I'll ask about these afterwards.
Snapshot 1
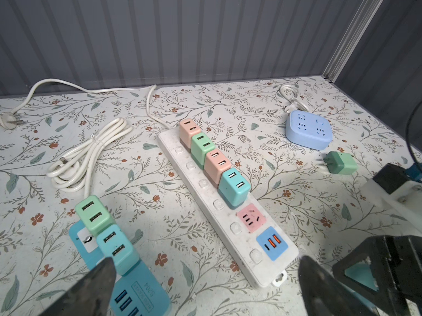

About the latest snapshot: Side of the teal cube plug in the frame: right.
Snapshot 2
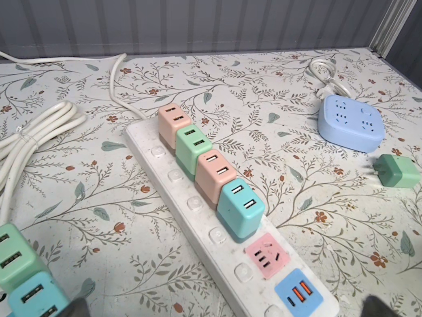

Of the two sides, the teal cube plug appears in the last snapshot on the right.
